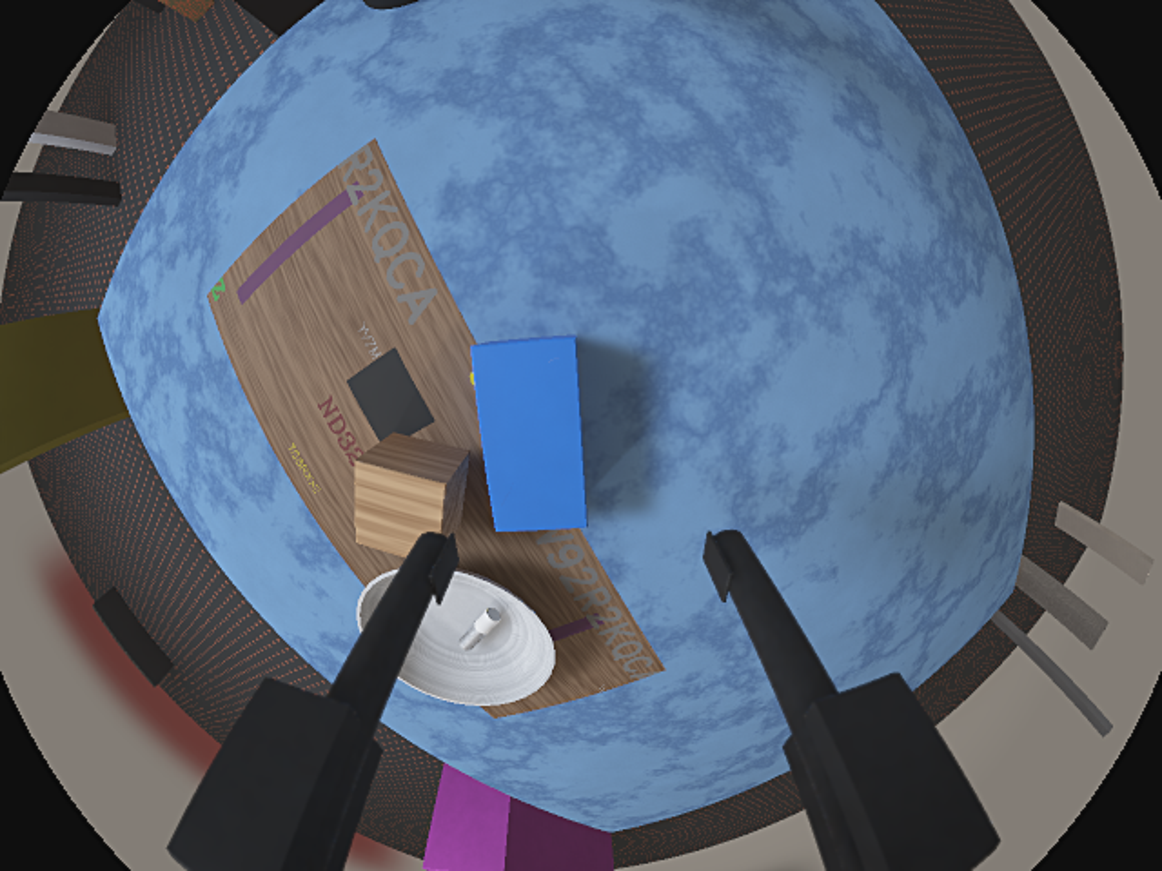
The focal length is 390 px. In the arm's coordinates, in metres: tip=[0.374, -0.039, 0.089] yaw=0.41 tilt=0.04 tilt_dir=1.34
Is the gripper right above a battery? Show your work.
Battery: pixel (480, 628)
Spot straight below the gripper: (575, 449)
Offset right in the picture: about -0.079 m
Offset up in the picture: about -0.162 m
Picture right, in the arm's axes = (cos(yaw), sin(yaw)) = (cos(0.41), sin(0.41)) = (0.917, 0.399)
Picture up, in the arm's axes = (-sin(yaw), cos(yaw)) = (-0.399, 0.917)
Move = offset right * picture right + offset up * picture up = -0.079 * (0.917, 0.399) + (-0.162) * (-0.399, 0.917) = (-0.008, -0.180) m
Goal = tip + move = (0.374, -0.039) + (-0.008, -0.180) = (0.366, -0.219) m
Length of the move = sqrt((-0.008)^2 + (-0.180)^2) = 0.180 m
Lined up (within 0.02 m)? 0.180 >= 0.02, so no
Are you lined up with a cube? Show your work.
Cube: pixel (407, 492)
Spot straight below the gripper: (575, 449)
Offset right in the picture: about -0.096 m
Offset up in the picture: about -0.019 m
Picture right, in the arm's axes = (cos(yaw), sin(yaw)) = (cos(0.41), sin(0.41)) = (0.917, 0.399)
Picture up, in the arm's axes = (-sin(yaw), cos(yaw)) = (-0.399, 0.917)
Move = offset right * picture right + offset up * picture up = -0.096 * (0.917, 0.399) + (-0.019) * (-0.399, 0.917) = (-0.080, -0.056) m
Goal = tip + move = (0.374, -0.039) + (-0.080, -0.056) = (0.294, -0.095) m
Length of the move = sqrt((-0.080)^2 + (-0.056)^2) = 0.098 m
Lined up (within 0.02 m)? 0.098 >= 0.02, so no
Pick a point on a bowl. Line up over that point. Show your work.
Bowl: pixel (491, 663)
Spot straight below the gripper: (575, 449)
Offset right in the picture: about -0.079 m
Offset up in the picture: about -0.217 m
Picture right, in the arm's axes = (cos(yaw), sin(yaw)) = (cos(0.41), sin(0.41)) = (0.917, 0.399)
Picture up, in the arm's axes = (-sin(yaw), cos(yaw)) = (-0.399, 0.917)
Move = offset right * picture right + offset up * picture up = -0.079 * (0.917, 0.399) + (-0.217) * (-0.399, 0.917) = (0.014, -0.231) m
Goal = tip + move = (0.374, -0.039) + (0.014, -0.231) = (0.388, -0.270) m
Length of the move = sqrt(0.014^2 + (-0.231)^2) = 0.231 m
Lined up before the move (within 0.02 m)? 0.231 >= 0.02, so no
